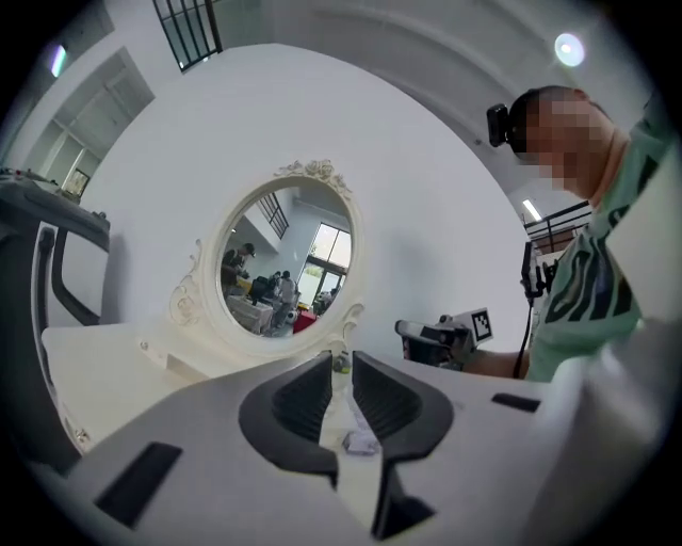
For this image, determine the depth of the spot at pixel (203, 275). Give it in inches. It's 18in away.
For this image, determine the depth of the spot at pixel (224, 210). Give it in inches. It's 20in away.
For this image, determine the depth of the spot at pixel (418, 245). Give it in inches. It's 24in away.
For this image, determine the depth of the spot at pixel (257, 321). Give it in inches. It's 19in away.
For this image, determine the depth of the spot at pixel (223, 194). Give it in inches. It's 20in away.
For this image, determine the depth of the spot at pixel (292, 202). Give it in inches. It's 22in away.
